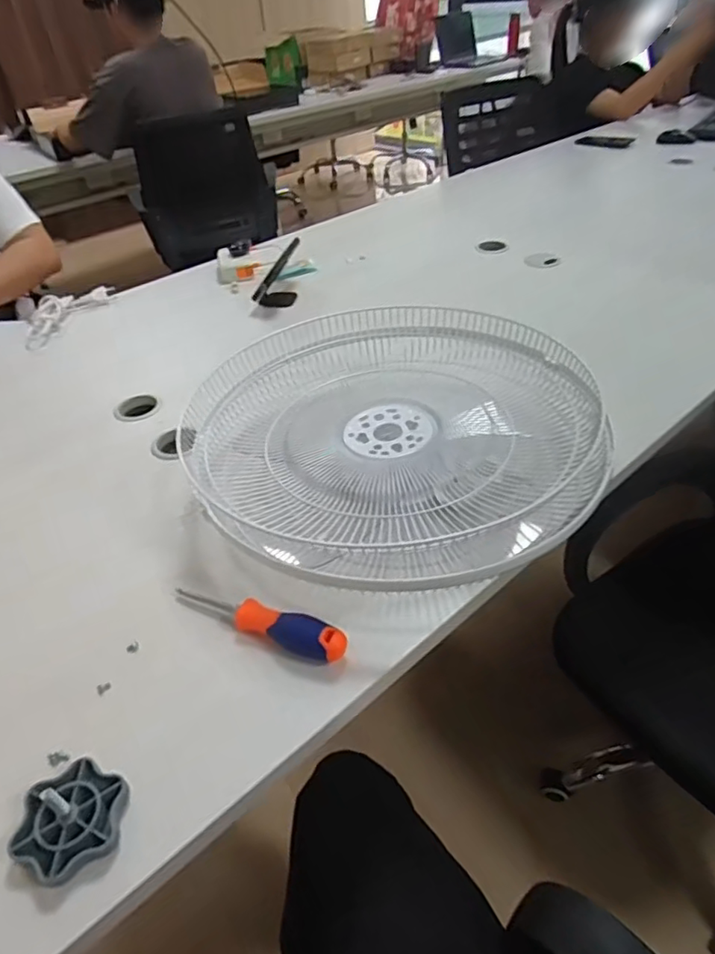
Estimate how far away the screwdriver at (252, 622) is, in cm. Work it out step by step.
Edge pixels: (176, 589), (339, 660)
Physical size parallel to the image plane ≈ 16.2 cm
Size in pixels = √((339 - 176)² + (660 - 589)²) = 178 px
Focal length ≈ 590 px
Depth = focal length × physical size / size in pixels = 590 × 16.2 / 178 = 53.7 cm
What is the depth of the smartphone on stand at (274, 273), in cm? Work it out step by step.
Edge pixels: (298, 238), (254, 302)
Physical size parallel to the image plane ≈ 14.8 cm
Size in pixels = √((298 - 254)² + (302 - 238)²) = 78 px
Depth = focal length × physical size / size in pixels = 590 × 14.8 / 78 = 111.9 cm
